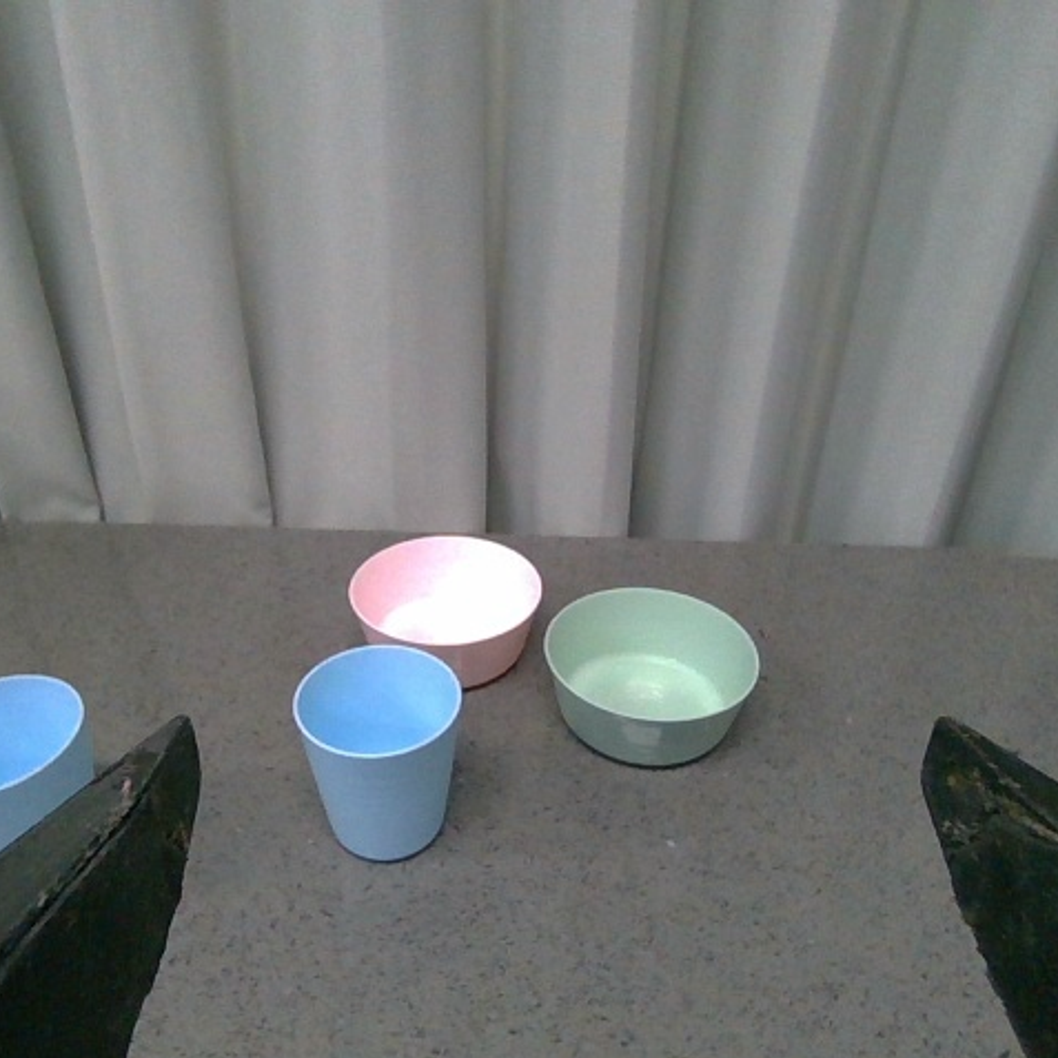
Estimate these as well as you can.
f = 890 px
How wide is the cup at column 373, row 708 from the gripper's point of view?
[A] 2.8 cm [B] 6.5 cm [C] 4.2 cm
B
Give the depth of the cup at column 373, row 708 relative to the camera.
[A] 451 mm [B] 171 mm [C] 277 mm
A
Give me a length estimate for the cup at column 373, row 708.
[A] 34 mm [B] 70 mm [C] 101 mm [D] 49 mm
C
